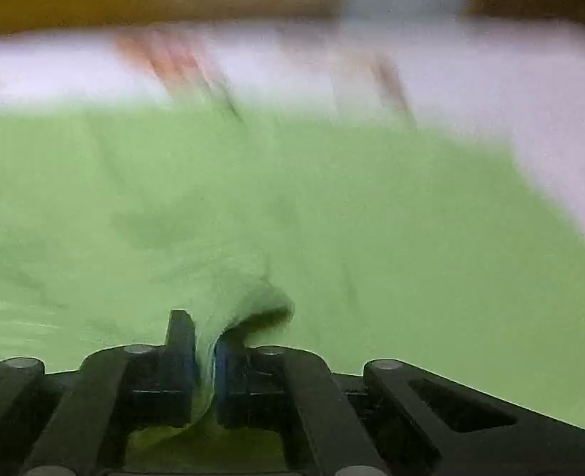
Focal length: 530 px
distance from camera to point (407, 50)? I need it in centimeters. 38.6 centimeters
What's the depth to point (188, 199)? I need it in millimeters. 198 millimeters
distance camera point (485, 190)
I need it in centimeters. 25.2 centimeters
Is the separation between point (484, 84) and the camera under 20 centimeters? no
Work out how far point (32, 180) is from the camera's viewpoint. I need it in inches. 7.3 inches
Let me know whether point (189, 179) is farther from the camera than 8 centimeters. yes
